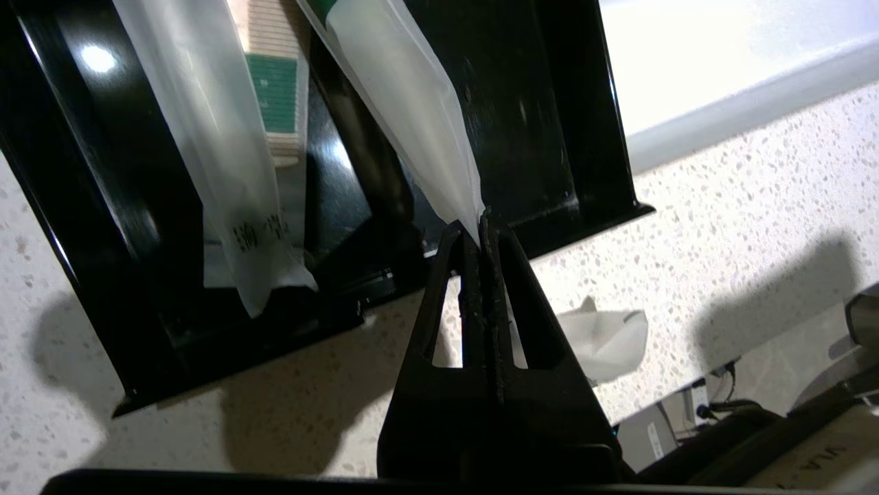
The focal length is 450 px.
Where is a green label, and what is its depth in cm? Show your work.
Pixel: (272, 69)
Edge pixels: (271, 56), (271, 131)
Apparent span = 131 - 56 = 75 px
Real span ≈ 2.9 cm
Distance from the camera = focal length × real span / apparent span = 450 × 2.9 / 75 = 17.4 cm
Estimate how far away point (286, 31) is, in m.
0.175
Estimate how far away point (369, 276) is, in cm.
20.1
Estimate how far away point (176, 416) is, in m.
0.191
